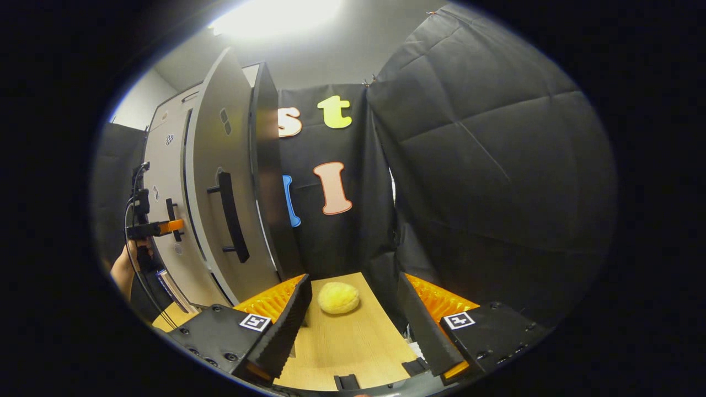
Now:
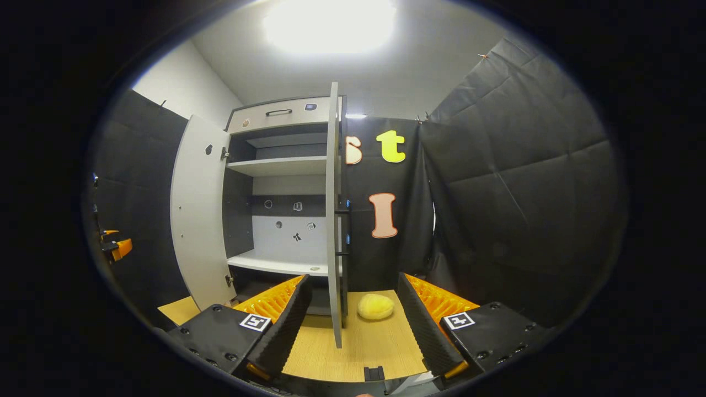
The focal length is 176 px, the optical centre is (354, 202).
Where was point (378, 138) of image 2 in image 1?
[319, 105]
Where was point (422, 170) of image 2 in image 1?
[373, 133]
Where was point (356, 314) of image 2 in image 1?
[319, 308]
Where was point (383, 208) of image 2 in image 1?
[331, 180]
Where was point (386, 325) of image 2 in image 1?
[354, 320]
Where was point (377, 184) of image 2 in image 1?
[322, 154]
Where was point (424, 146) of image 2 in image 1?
[373, 108]
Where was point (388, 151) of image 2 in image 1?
[331, 117]
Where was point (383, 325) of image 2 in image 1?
[350, 320]
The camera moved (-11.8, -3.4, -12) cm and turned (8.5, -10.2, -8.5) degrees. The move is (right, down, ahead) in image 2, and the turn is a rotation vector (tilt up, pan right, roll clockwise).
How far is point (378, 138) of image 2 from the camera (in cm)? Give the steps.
Same point in image 1: (319, 105)
Lens distortion: too large to triangulate
Depth: about 111.3 cm
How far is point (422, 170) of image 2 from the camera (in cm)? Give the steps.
Same point in image 1: (373, 133)
Lens distortion: too large to triangulate
Depth: about 106.5 cm
